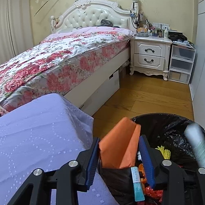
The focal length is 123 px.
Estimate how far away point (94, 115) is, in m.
1.129
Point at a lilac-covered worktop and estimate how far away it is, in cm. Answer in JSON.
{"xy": [17, 141], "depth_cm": 16.6}
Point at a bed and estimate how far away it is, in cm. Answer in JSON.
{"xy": [61, 59], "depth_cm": 60.3}
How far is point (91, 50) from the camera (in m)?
0.801
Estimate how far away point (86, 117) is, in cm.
34.0
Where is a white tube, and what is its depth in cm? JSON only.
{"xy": [199, 147], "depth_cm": 24.6}
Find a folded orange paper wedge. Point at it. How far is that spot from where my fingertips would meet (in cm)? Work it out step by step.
Where the fingertips would meet: pixel (119, 141), depth ≈ 13.1 cm
Folded orange paper wedge: pixel (119, 145), depth ≈ 10.9 cm
Forward = object depth − fingertip depth = 10.9 − 13.1 = -2.2 cm
Right of the fingertips ≈ 0.1 cm
Down from the fingertips ≈ -0.2 cm
Straight-line distance = √(forward² + right² + down²) = √((-2.2)² + 0.1² + (-0.2)²) = 2.2 cm
